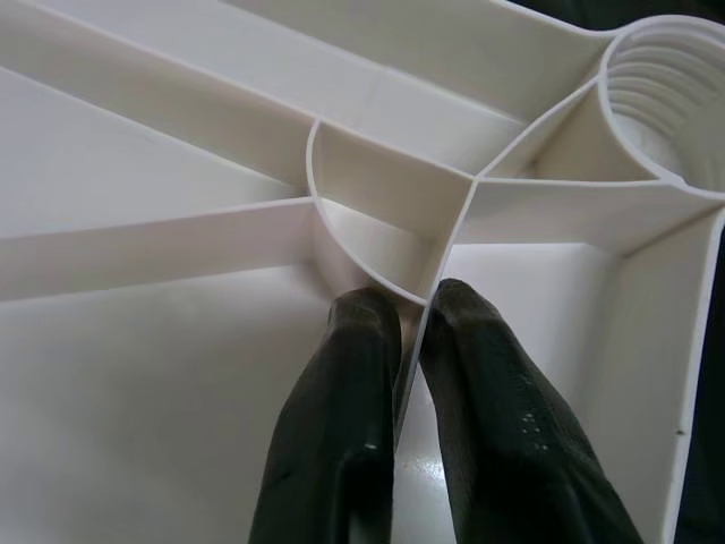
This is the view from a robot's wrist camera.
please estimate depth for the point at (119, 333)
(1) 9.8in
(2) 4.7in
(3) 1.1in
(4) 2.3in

2

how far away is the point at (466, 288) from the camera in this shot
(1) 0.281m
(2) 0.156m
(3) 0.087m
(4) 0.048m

3

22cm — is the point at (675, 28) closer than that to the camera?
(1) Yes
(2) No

1

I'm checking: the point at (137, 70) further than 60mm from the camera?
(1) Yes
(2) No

1

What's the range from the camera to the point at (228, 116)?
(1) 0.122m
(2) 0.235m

1

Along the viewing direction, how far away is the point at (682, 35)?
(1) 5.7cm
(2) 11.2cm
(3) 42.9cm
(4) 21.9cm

2

